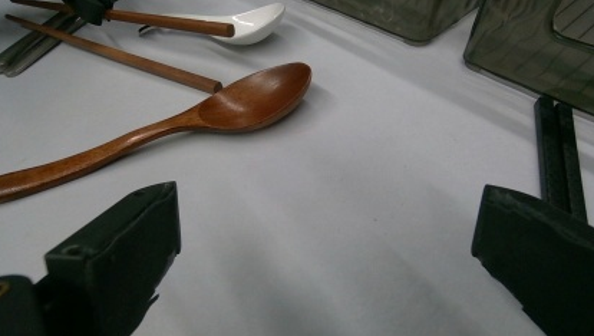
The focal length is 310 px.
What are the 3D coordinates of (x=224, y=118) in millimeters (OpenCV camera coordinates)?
(-39, -27, 167)

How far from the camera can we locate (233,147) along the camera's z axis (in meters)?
0.168

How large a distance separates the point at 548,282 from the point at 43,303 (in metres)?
0.096

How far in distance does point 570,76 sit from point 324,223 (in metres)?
0.135

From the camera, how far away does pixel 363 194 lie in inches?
5.55

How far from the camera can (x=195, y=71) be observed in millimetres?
217

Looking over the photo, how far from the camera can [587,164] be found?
0.137 meters

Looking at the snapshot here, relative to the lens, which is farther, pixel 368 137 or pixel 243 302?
pixel 368 137

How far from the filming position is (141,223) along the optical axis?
6.0cm

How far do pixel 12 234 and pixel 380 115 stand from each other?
0.195 metres

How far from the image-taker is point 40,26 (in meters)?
0.271

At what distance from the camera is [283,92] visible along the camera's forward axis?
6.59 inches

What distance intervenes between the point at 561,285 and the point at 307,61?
0.585 feet

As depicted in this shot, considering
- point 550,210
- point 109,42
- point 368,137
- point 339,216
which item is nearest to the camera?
point 550,210

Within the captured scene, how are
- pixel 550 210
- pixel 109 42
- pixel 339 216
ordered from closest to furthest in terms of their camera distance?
pixel 550 210
pixel 339 216
pixel 109 42

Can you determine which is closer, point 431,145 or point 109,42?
point 431,145

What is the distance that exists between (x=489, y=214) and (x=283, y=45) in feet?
0.598

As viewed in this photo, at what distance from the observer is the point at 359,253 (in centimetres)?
12.5

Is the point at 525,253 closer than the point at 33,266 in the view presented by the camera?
Yes

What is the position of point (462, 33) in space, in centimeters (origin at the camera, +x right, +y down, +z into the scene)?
(10.9, -8.8, 20.5)

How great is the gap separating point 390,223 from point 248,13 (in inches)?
7.01

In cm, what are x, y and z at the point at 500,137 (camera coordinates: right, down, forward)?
(9.9, -1.5, 15.2)

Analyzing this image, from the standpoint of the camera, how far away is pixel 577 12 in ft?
0.449
